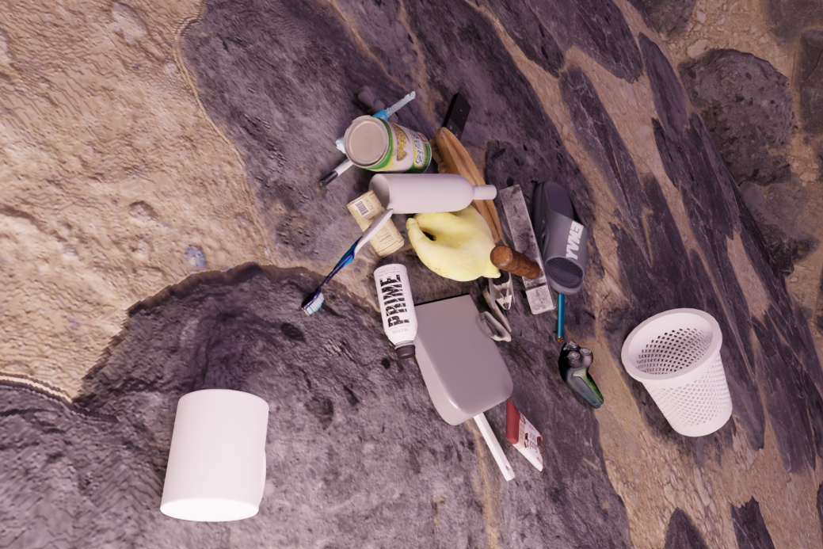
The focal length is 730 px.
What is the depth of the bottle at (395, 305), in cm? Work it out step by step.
Edge pixels: (388, 264), (407, 358)
Physical span parallel to the image plane ≈ 11.8 cm
Span in the image = sqrt((407 - 388)^2 + (358 - 264)^2) = 96 px
Distance from the camera = focal length * physical span / span in the image = 730 * 11.8 / 96 = 89.7 cm
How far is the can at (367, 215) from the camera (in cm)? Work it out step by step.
Edge pixels: (358, 196), (394, 252)
Physical span parallel to the image plane ≈ 8.5 cm
Span in the image = sqrt((394 - 358)^2 + (252 - 196)^2) = 67 px
Distance from the camera = focal length * physical span / span in the image = 730 * 8.5 / 67 = 92.6 cm
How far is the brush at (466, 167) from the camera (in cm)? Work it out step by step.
Edge pixels: (432, 139), (502, 234)
Physical span parallel to the image plane ≈ 18.4 cm
Span in the image = sqrt((502 - 432)^2 + (234 - 139)^2) = 118 px
Distance from the camera = focal length * physical span / span in the image = 730 * 18.4 / 118 = 113.8 cm
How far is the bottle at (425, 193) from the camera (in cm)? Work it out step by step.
Edge pixels: (369, 189), (496, 189)
Physical span parallel to the image plane ≈ 17.5 cm
Span in the image = 496 - 369 = 127 px
Distance from the camera = focal length * physical span / span in the image = 730 * 17.5 / 127 = 100.6 cm
